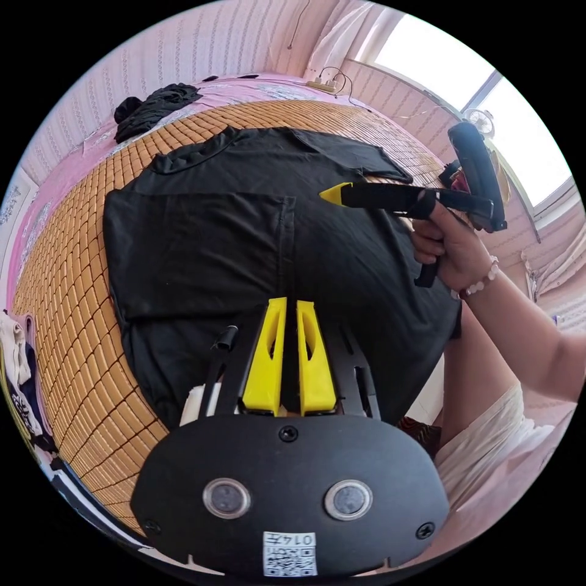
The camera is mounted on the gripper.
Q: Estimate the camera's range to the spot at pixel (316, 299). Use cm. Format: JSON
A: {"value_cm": 19.9}
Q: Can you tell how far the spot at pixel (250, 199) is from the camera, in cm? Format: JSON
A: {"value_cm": 22.2}
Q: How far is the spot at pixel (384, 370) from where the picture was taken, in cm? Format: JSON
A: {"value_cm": 19.6}
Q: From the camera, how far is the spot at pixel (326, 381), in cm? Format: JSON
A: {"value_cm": 6.8}
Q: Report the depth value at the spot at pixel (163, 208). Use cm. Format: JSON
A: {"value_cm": 18.8}
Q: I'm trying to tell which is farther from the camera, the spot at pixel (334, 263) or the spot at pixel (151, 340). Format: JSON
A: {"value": "spot at pixel (334, 263)"}
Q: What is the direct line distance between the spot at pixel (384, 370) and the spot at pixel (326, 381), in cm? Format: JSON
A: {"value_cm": 17.4}
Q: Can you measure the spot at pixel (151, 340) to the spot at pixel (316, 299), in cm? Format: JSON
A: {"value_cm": 19.6}
